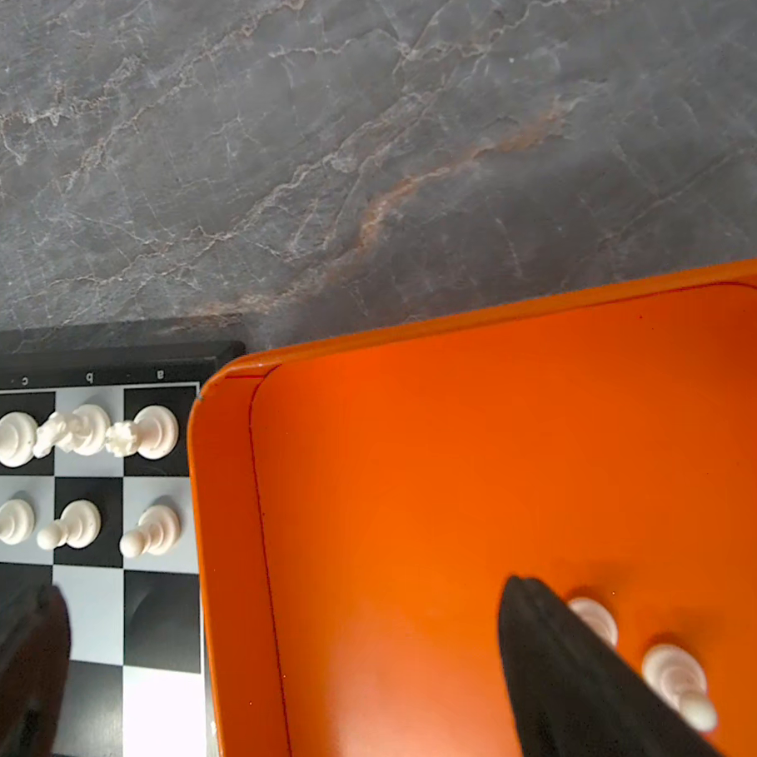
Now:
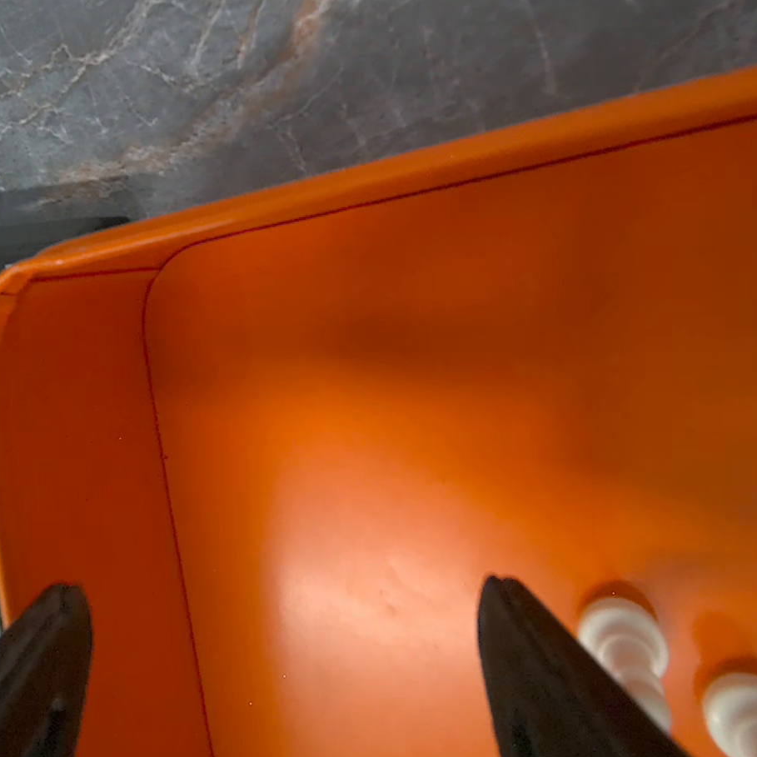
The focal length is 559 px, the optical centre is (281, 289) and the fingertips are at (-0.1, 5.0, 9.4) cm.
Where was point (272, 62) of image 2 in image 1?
[346, 247]
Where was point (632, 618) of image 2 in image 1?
[594, 608]
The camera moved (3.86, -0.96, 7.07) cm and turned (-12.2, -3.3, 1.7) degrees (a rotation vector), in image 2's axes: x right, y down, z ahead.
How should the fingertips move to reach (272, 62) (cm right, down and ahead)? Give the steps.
Same point in image 1: (346, 247)
Lens distortion: small
Without the rotation = (346, 247) rotated by (12.2, 3.3, -1.7) degrees = (379, 120)
Parallax in x = 379 − 272 = 107 px
Pixels from centre = 379 − 281 = 98 px
Depth = (focal length × move right − pixels from centre × move ahead) ÷ parallax = (559 × 3.86 − 98 × 7.07) ÷ 107 = (2157.74 − 692.86) ÷ 107 = 1464.88 ÷ 107 = 13.7 cm
Right of the camera ≈ -0.2 cm
Down from the camera ≈ -5.2 cm
From the fingertips = (right, down, depth) − fingertips = (-0.2, -5.2, 13.7) − (-0.1, 5.0, 9.4) = (-0.1, -10.2, 4.3) cm
Would the fingertips close on that exact spot? no
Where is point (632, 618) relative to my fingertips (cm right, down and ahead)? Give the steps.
Same point in image 1: (594, 608)
Lens distortion: small
Without the rotation = (594, 608) rotated by (12.2, 3.3, -1.7) degrees = (614, 464)
Parallax in y = 464 − 618 = -154 px
Pixels from centre = 464 − 289 = 175 px
Depth = (focal length × move down − pixels from centre × move ahead) ÷ parallax = (559 × (-0.96) − 175 × 7.07) ÷ (-154) = (-536.64 − 1237.25) ÷ (-154) = -1773.89 ÷ (-154) = 11.5 cm
Right of the camera ≈ 7.2 cm
Down from the camera ≈ 6.3 cm
From the fingertips = (right, down, depth) − fingertips = (7.2, 6.3, 11.5) − (-0.1, 5.0, 9.4) = (7.3, 1.3, 2.1) cm
Would the fingertips close on that exact spot? no
